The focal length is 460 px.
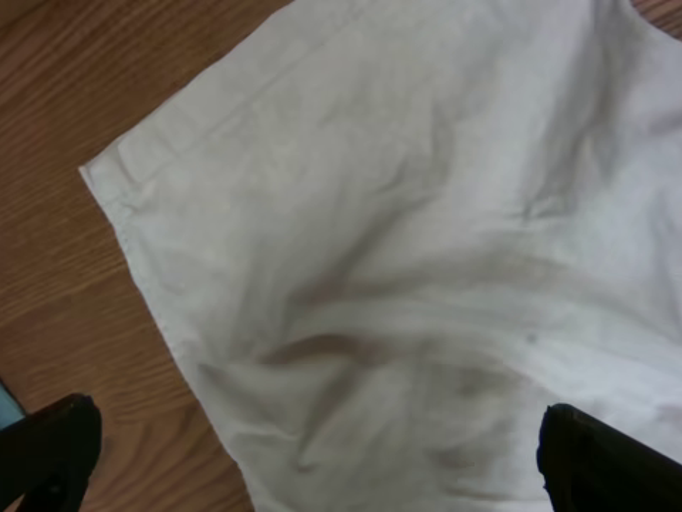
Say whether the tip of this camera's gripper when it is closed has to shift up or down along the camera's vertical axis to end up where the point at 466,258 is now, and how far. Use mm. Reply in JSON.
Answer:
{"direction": "up", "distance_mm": 33}

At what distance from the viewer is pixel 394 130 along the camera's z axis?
24.3 centimetres

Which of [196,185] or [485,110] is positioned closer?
[485,110]

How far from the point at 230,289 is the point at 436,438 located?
0.139 metres

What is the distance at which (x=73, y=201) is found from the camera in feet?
0.894

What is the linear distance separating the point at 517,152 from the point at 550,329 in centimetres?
9.1

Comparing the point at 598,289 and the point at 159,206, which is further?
the point at 159,206

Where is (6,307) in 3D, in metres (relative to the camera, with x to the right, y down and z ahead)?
(-0.214, 0.033, 0.284)

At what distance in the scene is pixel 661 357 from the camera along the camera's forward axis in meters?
0.231

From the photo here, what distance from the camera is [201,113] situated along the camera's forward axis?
25.7 centimetres

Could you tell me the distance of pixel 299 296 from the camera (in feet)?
0.838

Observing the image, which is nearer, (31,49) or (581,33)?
(581,33)

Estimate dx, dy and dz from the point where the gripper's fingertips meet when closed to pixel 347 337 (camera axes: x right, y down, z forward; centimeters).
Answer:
(0.8, 1.1, 15.8)

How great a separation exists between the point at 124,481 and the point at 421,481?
181 mm

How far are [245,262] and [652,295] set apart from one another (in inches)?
8.23

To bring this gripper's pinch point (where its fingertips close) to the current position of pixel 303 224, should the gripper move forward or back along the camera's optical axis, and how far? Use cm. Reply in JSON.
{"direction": "forward", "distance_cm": 15.8}

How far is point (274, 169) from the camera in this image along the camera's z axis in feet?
0.831

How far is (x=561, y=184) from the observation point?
23.2 cm

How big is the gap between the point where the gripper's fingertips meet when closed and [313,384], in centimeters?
16.7

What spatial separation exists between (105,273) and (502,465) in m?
0.249

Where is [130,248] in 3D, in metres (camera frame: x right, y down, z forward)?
(-0.125, -0.005, 0.269)

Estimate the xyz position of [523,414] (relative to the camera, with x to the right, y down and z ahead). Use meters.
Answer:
(0.094, 0.082, 0.242)

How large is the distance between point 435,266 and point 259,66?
0.474 ft

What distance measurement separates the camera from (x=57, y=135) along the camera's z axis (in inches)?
10.69

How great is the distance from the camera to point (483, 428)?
9.65 inches
